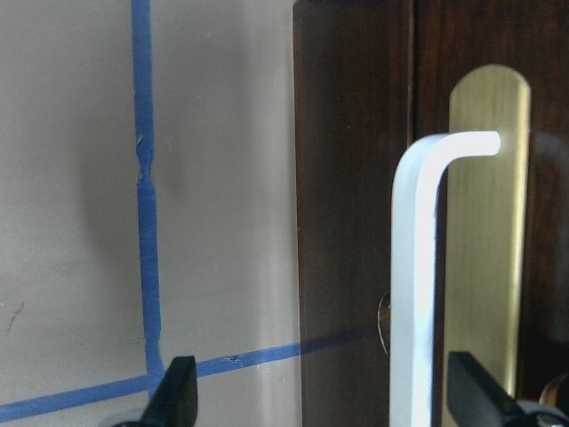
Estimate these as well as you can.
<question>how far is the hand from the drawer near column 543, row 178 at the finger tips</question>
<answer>4 inches</answer>
